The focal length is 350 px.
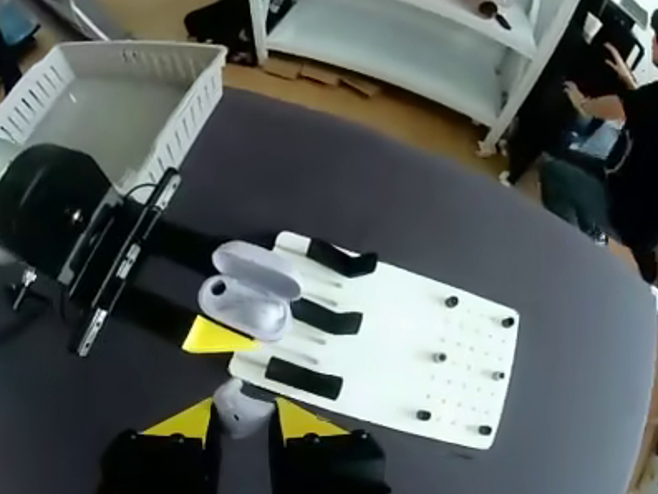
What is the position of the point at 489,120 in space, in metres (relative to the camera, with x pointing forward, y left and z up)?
(1.342, -0.717, 0.549)

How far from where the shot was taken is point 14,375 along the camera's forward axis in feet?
0.86

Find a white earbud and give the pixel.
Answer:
(237,406)

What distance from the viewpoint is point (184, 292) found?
335mm

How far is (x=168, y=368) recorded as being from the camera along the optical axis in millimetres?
303

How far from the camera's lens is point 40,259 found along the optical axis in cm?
13.3

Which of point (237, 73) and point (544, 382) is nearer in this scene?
point (544, 382)

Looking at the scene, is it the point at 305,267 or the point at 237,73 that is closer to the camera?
the point at 305,267

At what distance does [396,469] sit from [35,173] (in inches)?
14.74

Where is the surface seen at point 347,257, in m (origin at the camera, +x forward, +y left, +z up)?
(0.347, -0.018, -0.010)

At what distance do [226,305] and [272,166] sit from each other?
0.871 feet

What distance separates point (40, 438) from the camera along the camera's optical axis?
243 millimetres

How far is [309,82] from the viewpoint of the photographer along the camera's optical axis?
4.859 feet

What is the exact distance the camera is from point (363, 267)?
338mm

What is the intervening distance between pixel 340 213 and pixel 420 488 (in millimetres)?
309

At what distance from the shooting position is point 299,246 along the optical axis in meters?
0.36

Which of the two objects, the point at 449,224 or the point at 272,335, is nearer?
the point at 272,335

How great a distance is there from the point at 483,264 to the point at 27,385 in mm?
553
